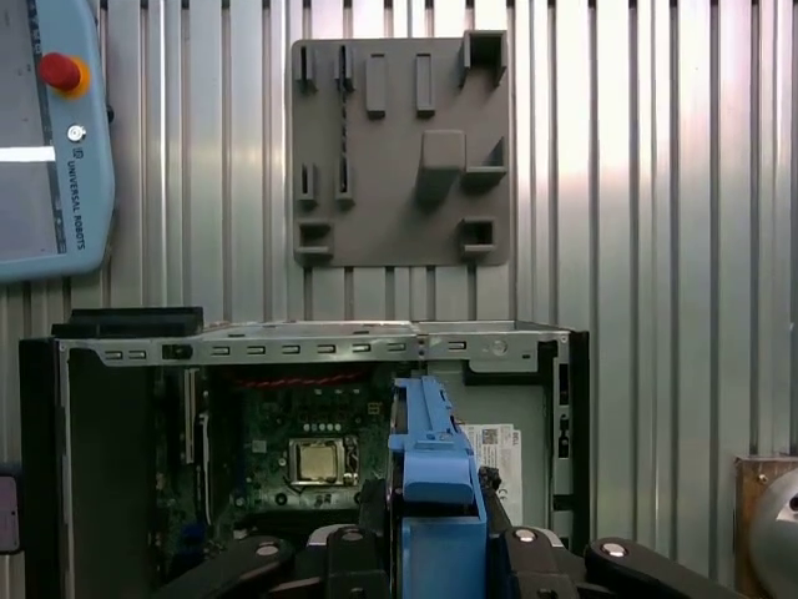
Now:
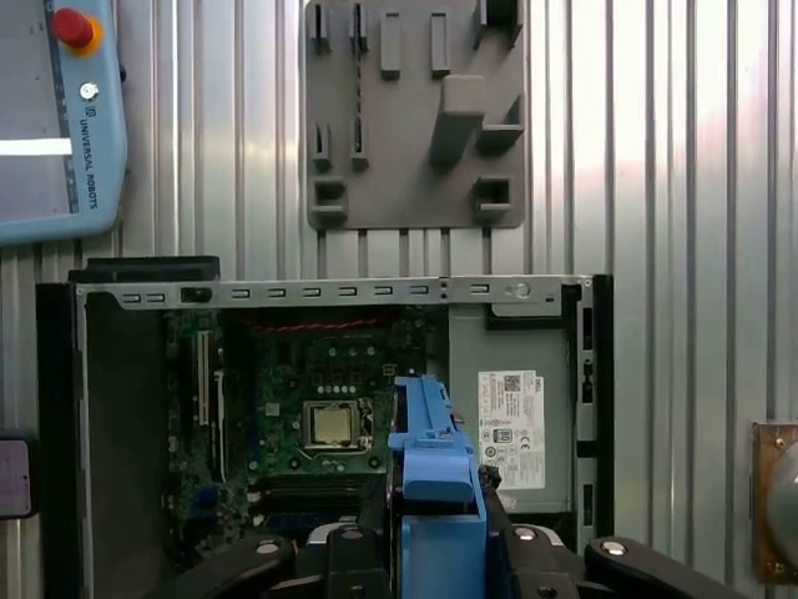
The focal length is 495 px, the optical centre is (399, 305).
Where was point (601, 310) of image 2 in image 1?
[577, 365]
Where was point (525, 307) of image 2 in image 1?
[502, 364]
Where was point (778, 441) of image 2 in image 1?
[761, 476]
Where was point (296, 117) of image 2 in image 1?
[282, 156]
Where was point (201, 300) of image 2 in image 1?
[182, 357]
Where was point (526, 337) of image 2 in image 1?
[504, 391]
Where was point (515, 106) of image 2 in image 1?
[499, 146]
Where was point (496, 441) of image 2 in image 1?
hidden
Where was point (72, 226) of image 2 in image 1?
[61, 266]
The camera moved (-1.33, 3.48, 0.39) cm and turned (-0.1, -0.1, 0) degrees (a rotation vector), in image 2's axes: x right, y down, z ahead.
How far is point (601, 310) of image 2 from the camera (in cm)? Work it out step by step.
In image 1: (577, 365)
Lens distortion: small
Without the rotation = (577, 365) rotated by (0.1, 0.1, 0) degrees = (578, 364)
Disparity in y = 364 - 310 = 54 px
Pixels from centre = 364 - 305 = 59 px
Depth = (focal length · move down - pixels from centre · move ahead) / disparity = (495 · 3.48 - 59 · 0.39) / 54 = (1722.6 - 23.01) / 54 = 1699.59 / 54 = 31.5 cm
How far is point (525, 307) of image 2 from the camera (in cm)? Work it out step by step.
In image 1: (502, 364)
Lens distortion: small
Without the rotation = (502, 364) rotated by (0.1, 0.1, 0) degrees = (503, 363)
Disparity in y = 363 - 307 = 56 px
Pixels from centre = 363 - 305 = 58 px
Depth = (focal length · move down - pixels from centre · move ahead) / disparity = (495 · 3.48 - 58 · 0.39) / 56 = (1722.6 - 22.62) / 56 = 1699.98 / 56 = 30.4 cm
